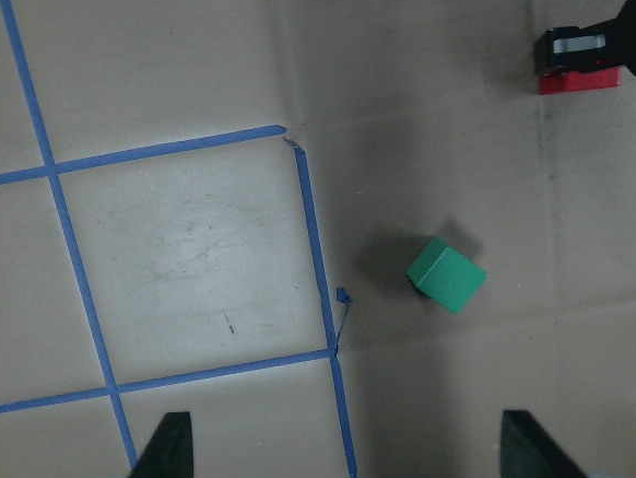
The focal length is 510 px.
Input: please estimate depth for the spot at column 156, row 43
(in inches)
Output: 18.3 inches
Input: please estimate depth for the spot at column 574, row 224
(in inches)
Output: 20.5 inches
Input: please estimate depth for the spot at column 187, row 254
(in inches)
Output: 20.1 inches
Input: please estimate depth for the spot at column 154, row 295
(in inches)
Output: 20.4 inches
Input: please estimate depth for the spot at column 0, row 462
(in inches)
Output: 21.7 inches
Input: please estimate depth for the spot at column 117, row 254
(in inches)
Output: 19.9 inches
